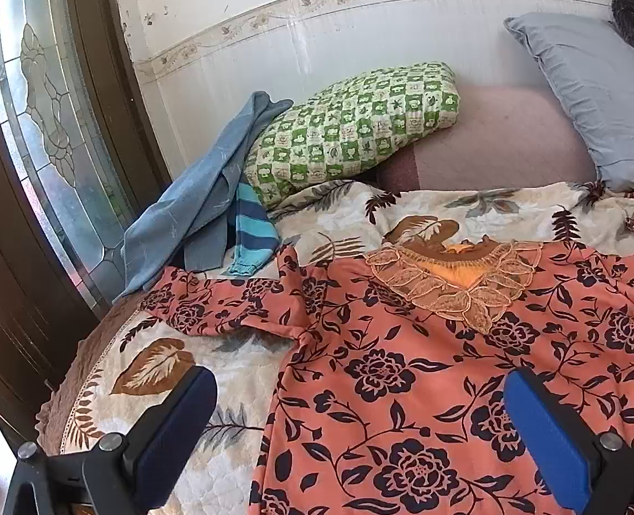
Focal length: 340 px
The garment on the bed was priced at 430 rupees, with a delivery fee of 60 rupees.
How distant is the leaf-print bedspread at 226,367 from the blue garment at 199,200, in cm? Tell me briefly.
Just about 38 cm.
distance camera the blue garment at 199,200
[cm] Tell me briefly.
Depth: 67 cm.
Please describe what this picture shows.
A floral garment is spread out on a bed with a leaf-print cover, with pillows and other clothing behind it and two gripper jaws in the foreground.
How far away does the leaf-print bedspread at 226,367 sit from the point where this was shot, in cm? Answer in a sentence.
It's 43 cm away.
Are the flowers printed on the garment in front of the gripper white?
No, they are black.
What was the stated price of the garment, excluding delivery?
430 rupees
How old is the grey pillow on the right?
The age of the pillow cannot be determined from the photo.
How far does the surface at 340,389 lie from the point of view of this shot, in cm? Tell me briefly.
Maybe 34 cm.
